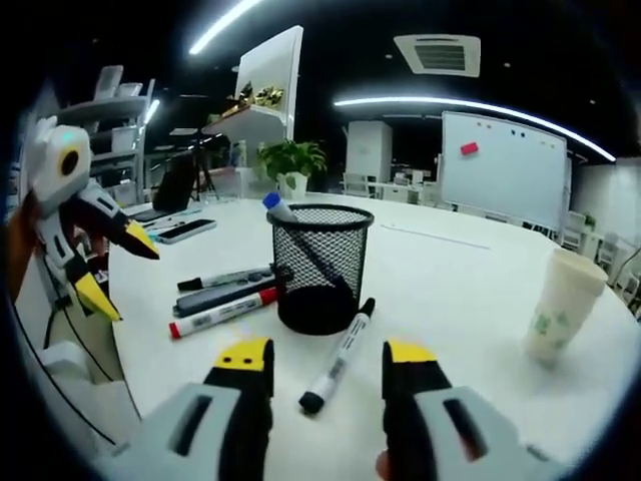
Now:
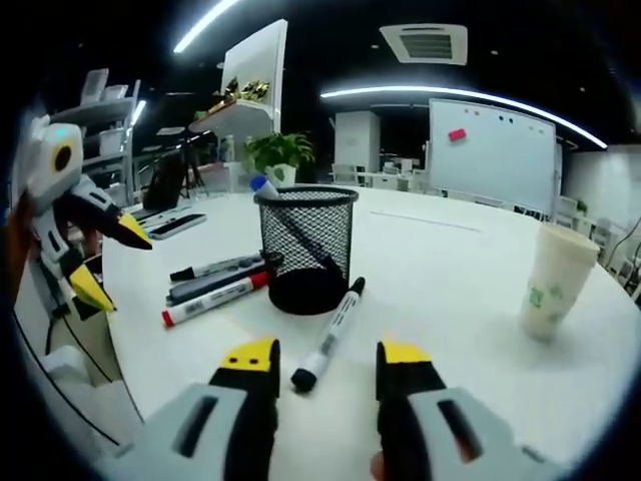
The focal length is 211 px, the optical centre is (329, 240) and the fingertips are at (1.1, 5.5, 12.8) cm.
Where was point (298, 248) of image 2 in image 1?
[310, 265]
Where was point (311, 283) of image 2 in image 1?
[321, 301]
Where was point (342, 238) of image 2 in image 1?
[354, 261]
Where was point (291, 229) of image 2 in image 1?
[304, 248]
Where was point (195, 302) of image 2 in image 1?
[203, 315]
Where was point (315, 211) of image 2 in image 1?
[330, 236]
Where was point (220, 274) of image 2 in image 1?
[229, 287]
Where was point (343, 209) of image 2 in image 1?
[357, 233]
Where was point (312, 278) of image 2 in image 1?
[322, 296]
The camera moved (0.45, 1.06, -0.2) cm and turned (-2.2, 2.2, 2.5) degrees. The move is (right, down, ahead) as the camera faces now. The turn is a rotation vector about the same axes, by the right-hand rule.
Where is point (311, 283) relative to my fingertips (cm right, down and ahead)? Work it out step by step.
Same point in image 1: (321, 301)
Lens distortion: too large to triangulate
Depth ~ 16.2 cm
Right of the camera = (x - centre x) * depth / focal length = (311 - 329) * 16.2 / 211 = -1.4 cm
Down from the camera = (y - centre y) * depth / focal length = (283 - 240) * 16.2 / 211 = 3.3 cm
Offset = (right, down, depth) - fingertips = (-1.4, 3.3, 16.2) - (1.1, 5.5, 12.8) = (-2.5, -2.2, 3.4) cm
Is that point where the fingertips would close? no
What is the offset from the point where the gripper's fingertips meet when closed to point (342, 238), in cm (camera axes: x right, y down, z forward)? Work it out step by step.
Same point in image 1: (354, 261)
Lens distortion: small
Without the rotation = (354, 261) rotated by (2.2, -2.2, -2.5) degrees = (346, 252)
Shift in y = 252 - 238 = 14 px
Pixels from centre = 252 - 240 = 12 px
Depth = (focal length * move down - pixels from centre * move ahead) / shift = (211 * 1.06 - 12 * (-0.2)) / 14 = (223.66 - (-2.4)) / 14 = 226.06 / 14 = 16.1 cm
Right of the camera = (x - centre x) * depth / focal length = (342 - 329) * 16.1 / 211 = 1.0 cm
Down from the camera = (y - centre y) * depth / focal length = (238 - 240) * 16.1 / 211 = -0.2 cm
Offset = (right, down, depth) - fingertips = (1.0, -0.2, 16.1) - (1.1, 5.5, 12.8) = (-0.1, -5.7, 3.3) cm
Is that point where the fingertips would close? no
